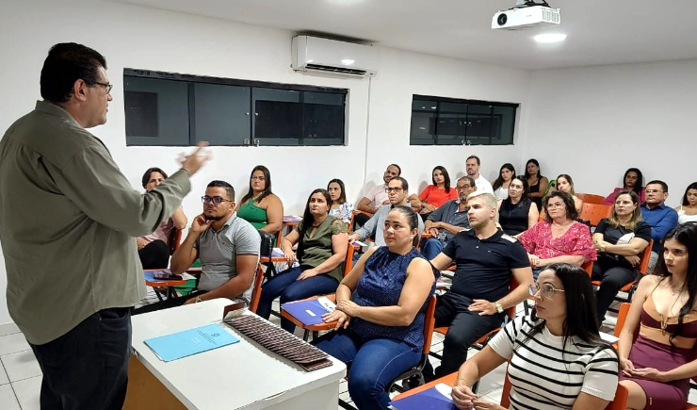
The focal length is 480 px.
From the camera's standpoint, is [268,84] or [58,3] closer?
[58,3]

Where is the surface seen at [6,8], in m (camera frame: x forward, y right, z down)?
(3.37, -2.42, -1.39)

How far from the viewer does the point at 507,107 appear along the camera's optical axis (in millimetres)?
7836

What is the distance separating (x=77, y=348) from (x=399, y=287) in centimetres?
140

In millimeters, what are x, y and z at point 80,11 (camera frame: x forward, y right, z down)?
(3680, -2073, -1494)

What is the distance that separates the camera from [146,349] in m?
1.65

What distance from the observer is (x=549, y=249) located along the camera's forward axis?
367cm

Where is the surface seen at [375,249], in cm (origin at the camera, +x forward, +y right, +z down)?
(260, 15, 24)

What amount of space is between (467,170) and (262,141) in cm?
301

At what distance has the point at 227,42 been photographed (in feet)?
14.8

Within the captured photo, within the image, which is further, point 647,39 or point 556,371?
point 647,39

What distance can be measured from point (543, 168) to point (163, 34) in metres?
6.07

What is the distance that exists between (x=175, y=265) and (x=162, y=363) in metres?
1.40

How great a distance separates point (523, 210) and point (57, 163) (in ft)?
14.2

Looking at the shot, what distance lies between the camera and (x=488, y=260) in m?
2.76

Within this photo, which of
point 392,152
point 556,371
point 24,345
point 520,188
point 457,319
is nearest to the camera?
point 556,371

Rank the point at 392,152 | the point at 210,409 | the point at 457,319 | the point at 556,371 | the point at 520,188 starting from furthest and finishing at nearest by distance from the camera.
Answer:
the point at 392,152
the point at 520,188
the point at 457,319
the point at 556,371
the point at 210,409

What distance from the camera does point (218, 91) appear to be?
5059mm

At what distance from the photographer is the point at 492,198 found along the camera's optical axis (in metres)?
3.09

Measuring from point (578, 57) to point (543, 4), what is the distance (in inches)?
132

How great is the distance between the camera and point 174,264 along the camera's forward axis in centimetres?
287

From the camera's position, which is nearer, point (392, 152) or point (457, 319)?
point (457, 319)

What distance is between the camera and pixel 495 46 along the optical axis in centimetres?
557
